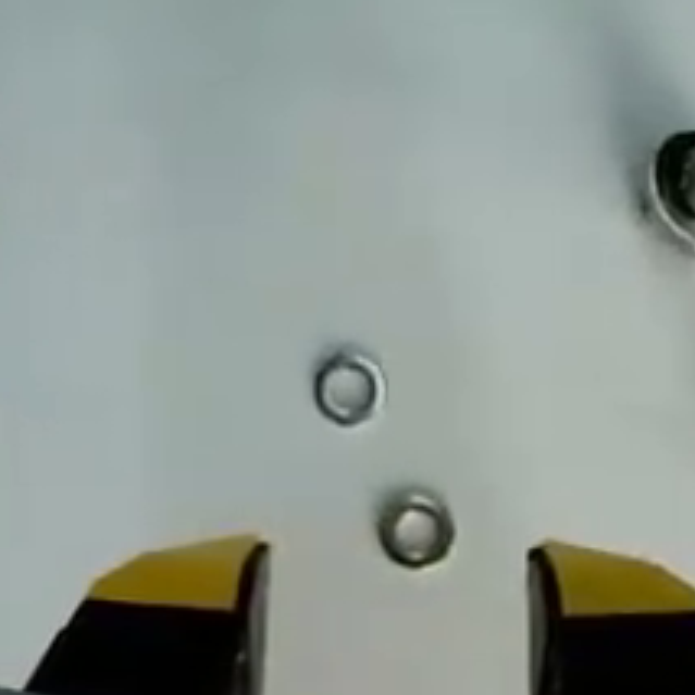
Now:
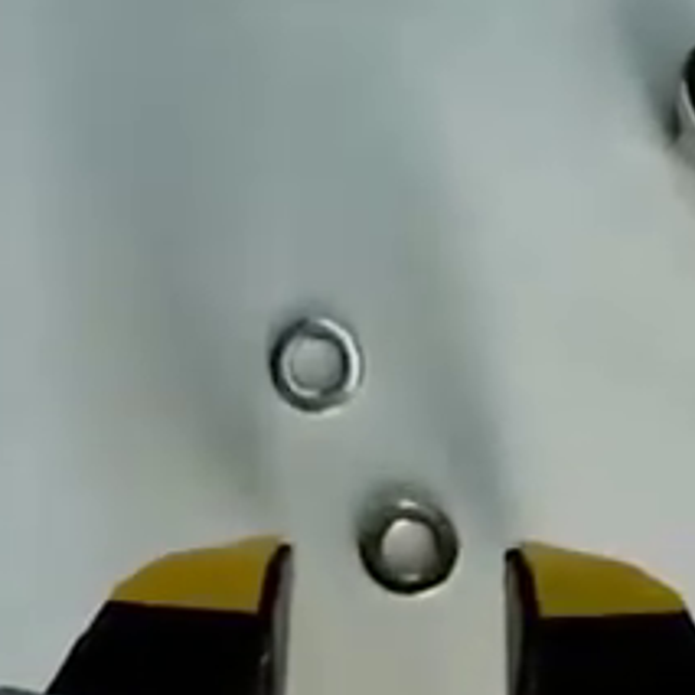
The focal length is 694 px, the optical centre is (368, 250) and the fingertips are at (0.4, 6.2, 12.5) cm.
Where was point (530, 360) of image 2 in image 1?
[517, 391]
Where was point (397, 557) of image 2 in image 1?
[408, 538]
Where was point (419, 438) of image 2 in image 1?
[427, 450]
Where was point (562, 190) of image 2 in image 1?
[549, 257]
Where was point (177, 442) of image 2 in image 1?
[235, 447]
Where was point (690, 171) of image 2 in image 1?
[656, 243]
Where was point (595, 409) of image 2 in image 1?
[568, 432]
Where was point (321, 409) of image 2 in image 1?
[352, 424]
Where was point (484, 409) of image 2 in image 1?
[480, 429]
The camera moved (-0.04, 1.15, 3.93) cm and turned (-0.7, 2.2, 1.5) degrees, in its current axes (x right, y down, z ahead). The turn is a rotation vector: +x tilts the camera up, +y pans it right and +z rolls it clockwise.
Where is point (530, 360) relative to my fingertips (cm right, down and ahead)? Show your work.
In image 1: (517, 391)
Lens distortion: small
With the camera's turn undone = (517, 391) rotated by (0.7, -2.2, -1.5) degrees = (493, 378)
Shift in x = 493 - 530 = -37 px
Pixels from centre = 493 - 368 = 125 px
Depth = (focal length * move right - pixels from centre * move ahead) / shift = (694 * (-0.04) - 125 * 3.93) / (-37) = (-27.76 - 491.25) / (-37) = -519.01 / (-37) = 14.0 cm
Right of the camera ≈ 3.4 cm
Down from the camera ≈ 2.3 cm
From the fingertips = (right, down, depth) - fingertips = (3.4, 2.3, 14.0) - (0.4, 6.2, 12.5) = (3.0, -3.9, 1.5) cm
Would closing now pinch that exact spot? no
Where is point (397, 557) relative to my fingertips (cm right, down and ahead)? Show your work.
In image 1: (408, 538)
Lens distortion: too large to triangulate
Depth by eye ≈ 12.7 cm
Right of the camera ≈ 0.6 cm
Down from the camera ≈ 6.1 cm
From the fingertips = (right, down, depth) - fingertips = (0.6, 6.1, 12.7) - (0.4, 6.2, 12.5) = (0.2, -0.1, 0.2) cm
Would closing now pinch that exact spot? yes
